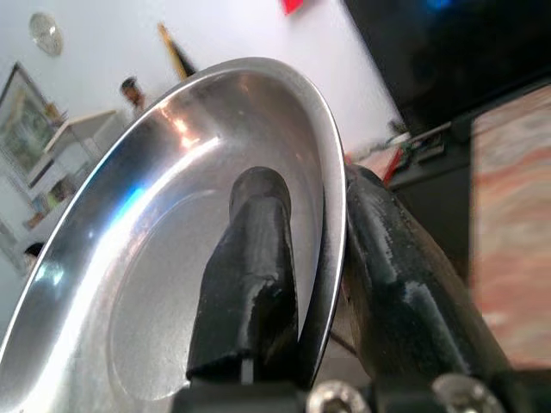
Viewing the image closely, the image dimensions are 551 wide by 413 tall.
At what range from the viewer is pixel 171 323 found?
143 mm

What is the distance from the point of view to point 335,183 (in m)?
0.077

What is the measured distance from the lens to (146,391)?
5.26 inches

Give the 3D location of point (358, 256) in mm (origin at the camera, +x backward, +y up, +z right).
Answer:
(-66, -10, 16)

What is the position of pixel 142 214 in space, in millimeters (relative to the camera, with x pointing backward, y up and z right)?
(-197, -6, -75)

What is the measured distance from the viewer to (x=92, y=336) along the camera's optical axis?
174mm

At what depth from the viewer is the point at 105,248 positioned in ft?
0.651

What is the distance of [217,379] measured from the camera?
6.3 centimetres

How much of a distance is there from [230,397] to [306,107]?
77 mm

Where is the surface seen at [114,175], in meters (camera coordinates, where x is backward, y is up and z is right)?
(-0.197, 0.017, -0.092)

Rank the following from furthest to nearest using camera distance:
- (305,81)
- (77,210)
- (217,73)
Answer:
(77,210)
(217,73)
(305,81)

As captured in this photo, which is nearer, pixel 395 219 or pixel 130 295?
pixel 395 219

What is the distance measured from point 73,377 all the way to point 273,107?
15.5 cm

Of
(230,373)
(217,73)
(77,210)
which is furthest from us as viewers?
(77,210)

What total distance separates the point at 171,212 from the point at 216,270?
0.128 metres

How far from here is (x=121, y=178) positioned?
0.198m

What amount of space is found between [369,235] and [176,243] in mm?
123

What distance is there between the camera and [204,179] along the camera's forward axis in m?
0.177

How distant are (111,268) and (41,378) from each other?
5.8cm

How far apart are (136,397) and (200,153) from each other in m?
0.114

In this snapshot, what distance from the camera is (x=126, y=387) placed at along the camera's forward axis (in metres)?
0.143

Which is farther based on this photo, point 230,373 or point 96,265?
point 96,265

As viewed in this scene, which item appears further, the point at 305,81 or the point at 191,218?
the point at 191,218
